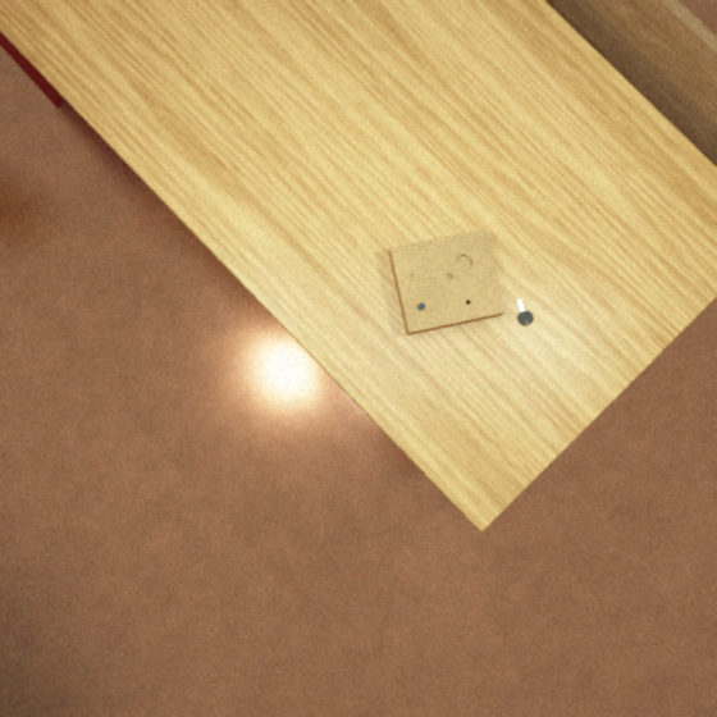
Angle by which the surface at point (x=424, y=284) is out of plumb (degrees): 90
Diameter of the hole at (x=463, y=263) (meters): 0.03
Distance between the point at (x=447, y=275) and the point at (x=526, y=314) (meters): 0.15
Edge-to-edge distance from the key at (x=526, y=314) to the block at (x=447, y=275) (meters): 0.03
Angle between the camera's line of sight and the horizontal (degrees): 84
